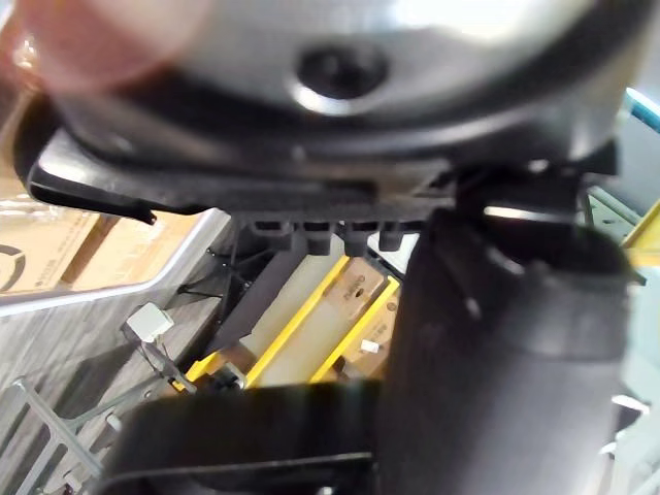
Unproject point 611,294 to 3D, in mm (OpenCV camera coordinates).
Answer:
(34, 4, 39)

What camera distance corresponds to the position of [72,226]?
15.49 inches

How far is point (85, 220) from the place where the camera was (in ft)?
1.32

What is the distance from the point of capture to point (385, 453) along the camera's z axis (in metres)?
0.07

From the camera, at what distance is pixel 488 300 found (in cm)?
4.4

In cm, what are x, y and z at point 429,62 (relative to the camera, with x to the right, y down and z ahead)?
(1.1, -2.6, 4.0)

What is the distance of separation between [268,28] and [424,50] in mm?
20

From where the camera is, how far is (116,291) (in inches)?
20.99

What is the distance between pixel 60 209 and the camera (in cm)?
36.6

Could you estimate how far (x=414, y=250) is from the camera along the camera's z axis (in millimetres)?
61

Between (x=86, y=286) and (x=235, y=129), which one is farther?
(x=86, y=286)

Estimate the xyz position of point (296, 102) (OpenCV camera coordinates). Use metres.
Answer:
(-0.007, -0.023, 0.044)

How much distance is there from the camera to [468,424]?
0.150 feet

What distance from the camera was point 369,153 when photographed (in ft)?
0.16

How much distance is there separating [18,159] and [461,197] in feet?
1.37

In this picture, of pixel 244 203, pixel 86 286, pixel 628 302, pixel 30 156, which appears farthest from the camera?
pixel 86 286

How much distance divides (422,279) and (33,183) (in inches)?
16.27

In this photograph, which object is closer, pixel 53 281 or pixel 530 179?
pixel 530 179

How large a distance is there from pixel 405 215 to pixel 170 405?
0.285 ft

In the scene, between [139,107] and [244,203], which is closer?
[139,107]

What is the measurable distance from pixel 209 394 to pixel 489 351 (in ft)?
0.27

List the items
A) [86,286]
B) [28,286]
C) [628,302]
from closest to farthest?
[628,302]
[28,286]
[86,286]

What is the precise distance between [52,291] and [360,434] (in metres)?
0.54
